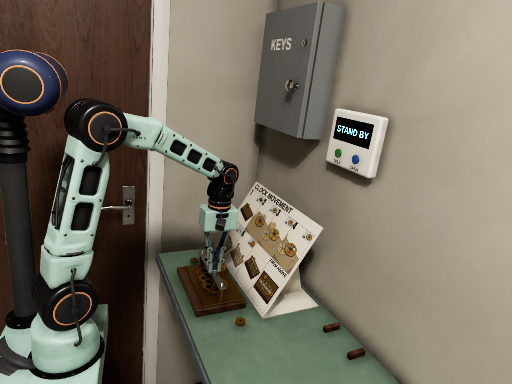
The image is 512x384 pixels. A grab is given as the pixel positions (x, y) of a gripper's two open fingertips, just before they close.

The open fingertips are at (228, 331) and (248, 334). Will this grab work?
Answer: No

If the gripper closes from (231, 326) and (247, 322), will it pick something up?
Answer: Yes

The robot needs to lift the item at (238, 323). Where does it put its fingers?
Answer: [[230, 322], [249, 325]]

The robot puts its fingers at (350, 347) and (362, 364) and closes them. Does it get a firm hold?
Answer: Yes

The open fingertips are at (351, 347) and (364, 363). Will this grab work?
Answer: Yes

